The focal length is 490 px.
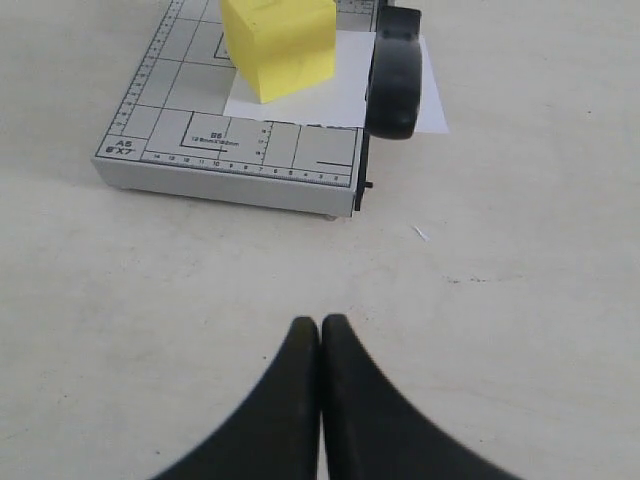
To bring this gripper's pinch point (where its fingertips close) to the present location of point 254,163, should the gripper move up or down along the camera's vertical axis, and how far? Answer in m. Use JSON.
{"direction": "up", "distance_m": 0.071}

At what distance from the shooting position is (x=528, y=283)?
328mm

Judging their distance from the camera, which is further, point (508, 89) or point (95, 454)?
point (508, 89)

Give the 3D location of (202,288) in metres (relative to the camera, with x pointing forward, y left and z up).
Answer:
(0.322, 0.076, -0.046)

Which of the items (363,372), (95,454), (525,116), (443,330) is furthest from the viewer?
(525,116)

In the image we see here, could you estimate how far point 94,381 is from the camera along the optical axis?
0.29 meters

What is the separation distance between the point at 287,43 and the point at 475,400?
0.25 meters

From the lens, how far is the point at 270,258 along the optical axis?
335 millimetres

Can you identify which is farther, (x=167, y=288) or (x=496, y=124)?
(x=496, y=124)

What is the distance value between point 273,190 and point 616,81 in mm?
332

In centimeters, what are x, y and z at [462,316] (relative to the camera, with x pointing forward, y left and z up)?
(31.5, -9.2, -6.3)

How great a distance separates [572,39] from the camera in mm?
476

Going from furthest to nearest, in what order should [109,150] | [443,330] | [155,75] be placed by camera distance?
[155,75] > [109,150] > [443,330]

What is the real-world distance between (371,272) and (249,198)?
99 mm

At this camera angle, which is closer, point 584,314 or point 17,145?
point 584,314

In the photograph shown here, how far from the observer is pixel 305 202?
340 mm

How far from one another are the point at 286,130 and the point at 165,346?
16.4cm

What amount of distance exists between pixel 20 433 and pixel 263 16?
0.28m

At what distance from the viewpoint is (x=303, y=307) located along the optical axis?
316 mm

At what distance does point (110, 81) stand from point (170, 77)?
0.281 feet

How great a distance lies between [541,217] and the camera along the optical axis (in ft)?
1.18

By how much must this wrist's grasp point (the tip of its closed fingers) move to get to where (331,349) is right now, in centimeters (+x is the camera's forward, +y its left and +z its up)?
(-2.2, -0.1, 0.8)

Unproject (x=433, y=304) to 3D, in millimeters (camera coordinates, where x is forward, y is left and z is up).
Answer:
(319, -74, -56)

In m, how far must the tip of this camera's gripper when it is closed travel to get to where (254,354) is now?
0.19

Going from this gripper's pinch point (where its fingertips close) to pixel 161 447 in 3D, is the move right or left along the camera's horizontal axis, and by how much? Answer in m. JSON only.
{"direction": "left", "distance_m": 0.087}

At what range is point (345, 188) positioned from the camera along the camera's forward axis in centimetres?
32.2

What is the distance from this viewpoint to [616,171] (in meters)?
0.38
